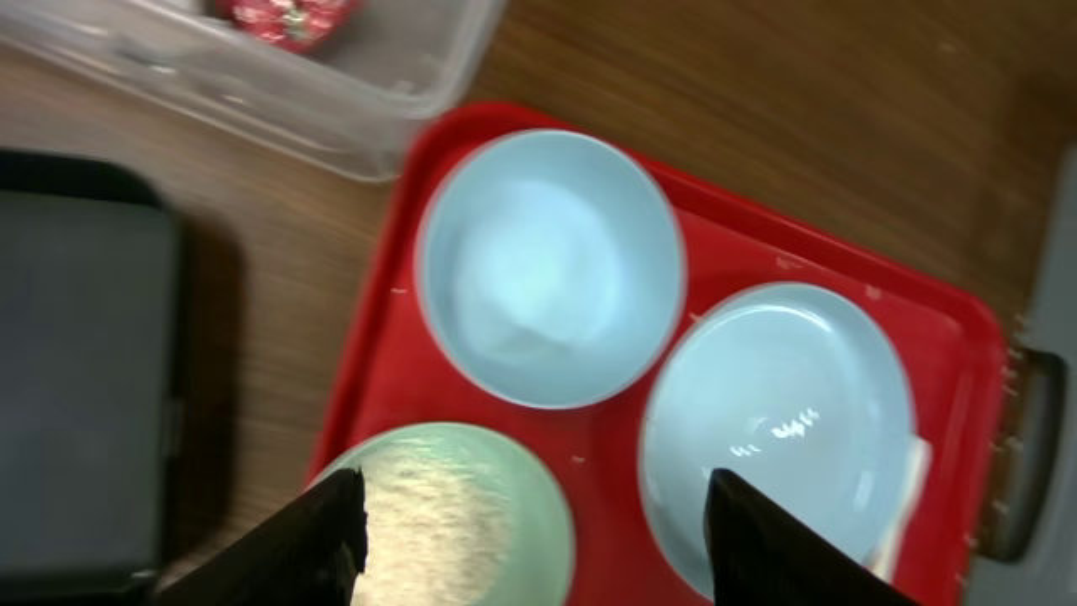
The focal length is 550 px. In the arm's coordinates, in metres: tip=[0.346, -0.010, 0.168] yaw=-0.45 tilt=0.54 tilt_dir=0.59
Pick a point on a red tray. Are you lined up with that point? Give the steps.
Red tray: at (401, 388)
Where the gripper would land: (430, 376)
Error right in the picture ≈ -0.014 m
Error up in the picture ≈ -0.006 m
Picture right, in the arm's axes = (cos(yaw), sin(yaw)) = (cos(-0.45), sin(-0.45)) = (0.900, -0.435)
Picture up, in the arm's axes = (-sin(yaw), cos(yaw)) = (0.435, 0.900)
Move = error right × picture right + error up × picture up = -0.014 × (0.900, -0.435) + (-0.006) × (0.435, 0.900) = (-0.015, 0.001) m
Target = tip + move = (0.346, -0.010) + (-0.015, 0.001) = (0.331, -0.009) m
Distance to move = √((-0.015)² + 0.001²) = 0.015 m
Lined up (within 0.02 m)? 0.015 < 0.02, so yes
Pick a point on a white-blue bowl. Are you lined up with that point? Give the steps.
White-blue bowl: at (551, 251)
Where the gripper would land: (430, 376)
Error right in the picture ≈ 0.060 m
Error up in the picture ≈ 0.062 m
Picture right, in the arm's axes = (cos(yaw), sin(yaw)) = (cos(-0.45), sin(-0.45)) = (0.900, -0.435)
Picture up, in the arm's axes = (-sin(yaw), cos(yaw)) = (0.435, 0.900)
Move = error right × picture right + error up × picture up = 0.060 × (0.900, -0.435) + 0.062 × (0.435, 0.900) = (0.081, 0.030) m
Target = tip + move = (0.346, -0.010) + (0.081, 0.030) = (0.427, 0.020) m
Distance to move = √(0.081² + 0.030²) = 0.086 m
Lined up (within 0.02 m)? 0.086 ≥ 0.02, so no
